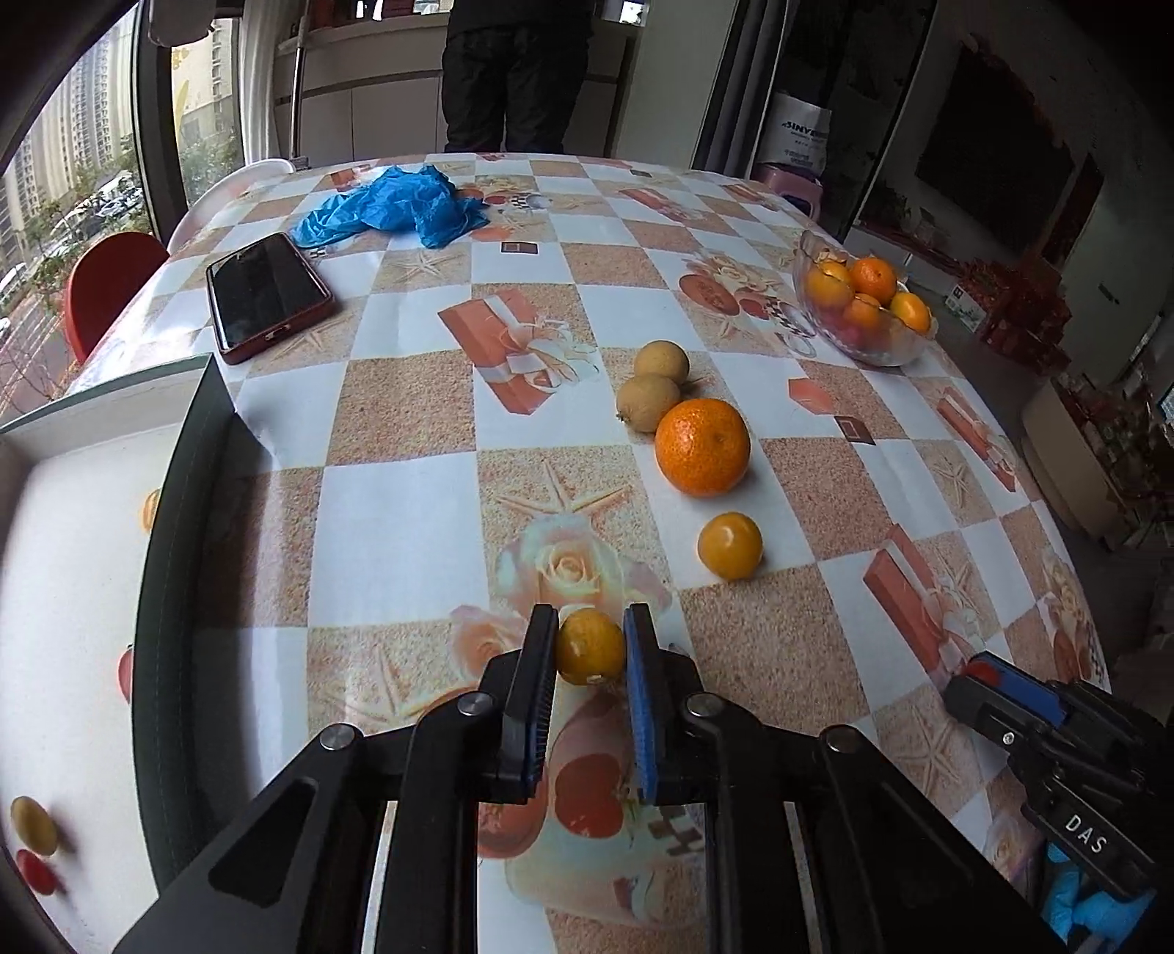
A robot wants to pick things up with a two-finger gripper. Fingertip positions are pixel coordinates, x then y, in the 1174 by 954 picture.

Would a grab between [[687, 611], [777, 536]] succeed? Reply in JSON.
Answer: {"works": true}

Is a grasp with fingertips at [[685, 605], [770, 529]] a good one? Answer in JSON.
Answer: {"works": true}

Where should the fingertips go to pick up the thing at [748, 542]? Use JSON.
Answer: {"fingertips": [[643, 557], [788, 549]]}

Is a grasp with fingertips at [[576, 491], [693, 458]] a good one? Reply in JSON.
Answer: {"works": false, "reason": "finger_hits_object"}

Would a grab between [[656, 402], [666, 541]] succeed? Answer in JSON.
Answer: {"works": false, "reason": "blocked"}

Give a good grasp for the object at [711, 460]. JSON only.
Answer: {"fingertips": [[618, 451], [761, 482]]}

